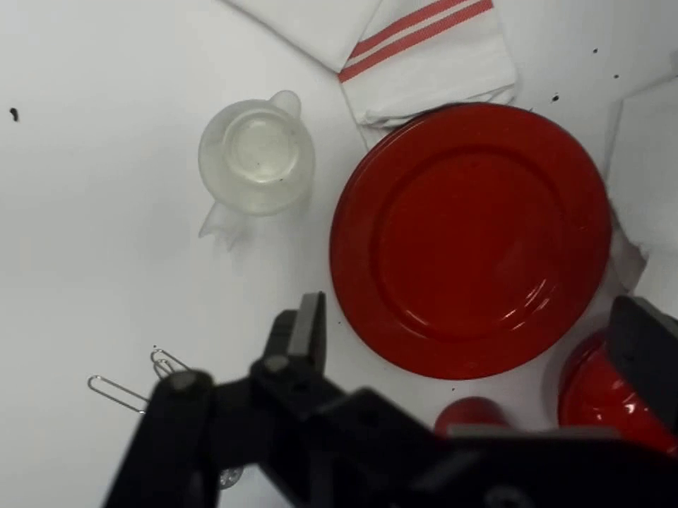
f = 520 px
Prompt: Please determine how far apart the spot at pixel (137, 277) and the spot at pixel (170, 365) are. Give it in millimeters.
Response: 90 mm

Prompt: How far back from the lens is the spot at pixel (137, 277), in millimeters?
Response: 475 mm.

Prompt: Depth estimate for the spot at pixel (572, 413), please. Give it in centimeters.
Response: Roughly 48.8 cm.

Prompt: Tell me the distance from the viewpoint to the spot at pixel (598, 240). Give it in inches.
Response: 18.3 in from the camera.

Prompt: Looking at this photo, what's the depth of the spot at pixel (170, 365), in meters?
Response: 0.499 m or so.

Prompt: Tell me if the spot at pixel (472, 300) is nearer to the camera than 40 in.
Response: yes

